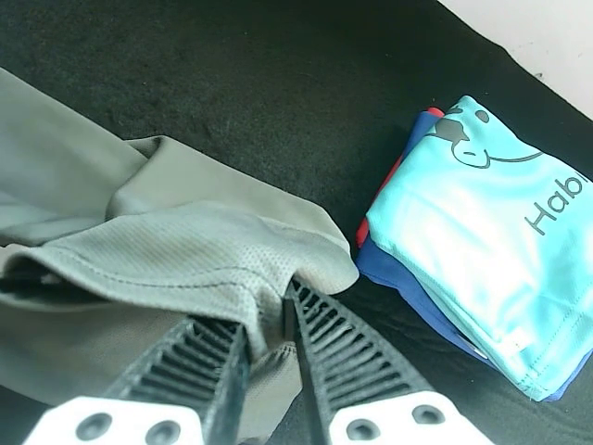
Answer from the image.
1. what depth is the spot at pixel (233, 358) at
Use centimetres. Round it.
10 centimetres
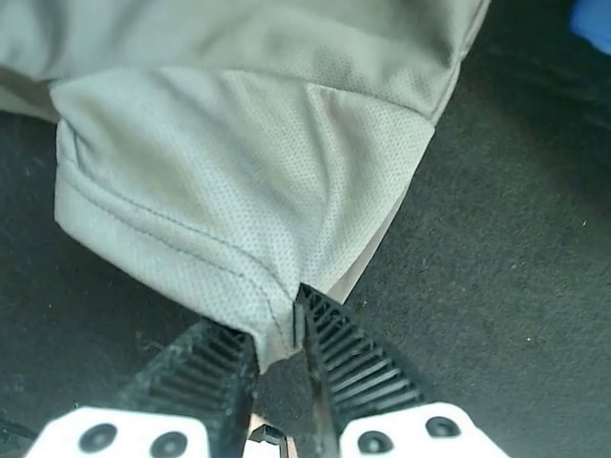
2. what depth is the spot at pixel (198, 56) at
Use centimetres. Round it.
17 centimetres
